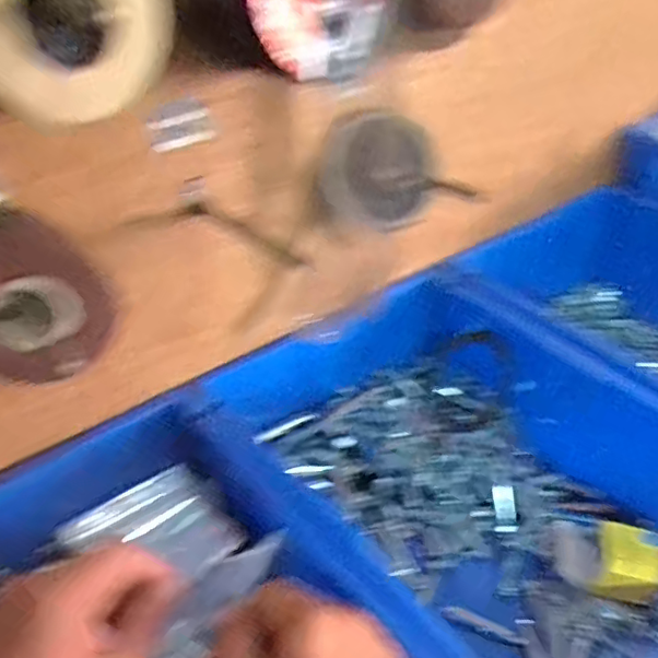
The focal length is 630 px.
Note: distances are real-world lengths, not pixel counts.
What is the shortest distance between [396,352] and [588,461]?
0.226 meters

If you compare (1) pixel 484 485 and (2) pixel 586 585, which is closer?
(2) pixel 586 585

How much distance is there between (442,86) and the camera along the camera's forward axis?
23.84 inches

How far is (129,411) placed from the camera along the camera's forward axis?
552 millimetres

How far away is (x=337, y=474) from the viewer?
2.003 feet

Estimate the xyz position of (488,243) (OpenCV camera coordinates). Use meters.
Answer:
(0.180, -0.094, 0.715)

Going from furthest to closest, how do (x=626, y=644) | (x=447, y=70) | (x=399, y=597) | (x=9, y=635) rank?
(x=447, y=70), (x=399, y=597), (x=626, y=644), (x=9, y=635)

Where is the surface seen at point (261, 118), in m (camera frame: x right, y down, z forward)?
(-0.046, -0.151, 0.504)

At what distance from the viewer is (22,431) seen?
0.506 m

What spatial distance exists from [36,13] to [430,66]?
0.344m

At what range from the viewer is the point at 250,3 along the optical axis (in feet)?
1.220

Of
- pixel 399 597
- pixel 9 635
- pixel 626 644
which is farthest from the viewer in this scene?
pixel 399 597

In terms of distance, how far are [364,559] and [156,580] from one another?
10.90 inches

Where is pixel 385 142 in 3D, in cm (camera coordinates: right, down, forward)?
(4.7, -14.5, 52.8)

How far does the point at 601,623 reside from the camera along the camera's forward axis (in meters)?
0.484

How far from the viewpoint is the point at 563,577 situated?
50.9 cm

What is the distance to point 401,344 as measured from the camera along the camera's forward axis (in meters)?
0.666

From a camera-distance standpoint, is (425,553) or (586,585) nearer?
(586,585)

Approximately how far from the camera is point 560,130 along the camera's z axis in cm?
73.9

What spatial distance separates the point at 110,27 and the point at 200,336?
0.861ft

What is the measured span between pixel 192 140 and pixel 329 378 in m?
0.253

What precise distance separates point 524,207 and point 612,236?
0.126 meters

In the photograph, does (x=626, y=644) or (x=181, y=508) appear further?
(x=181, y=508)
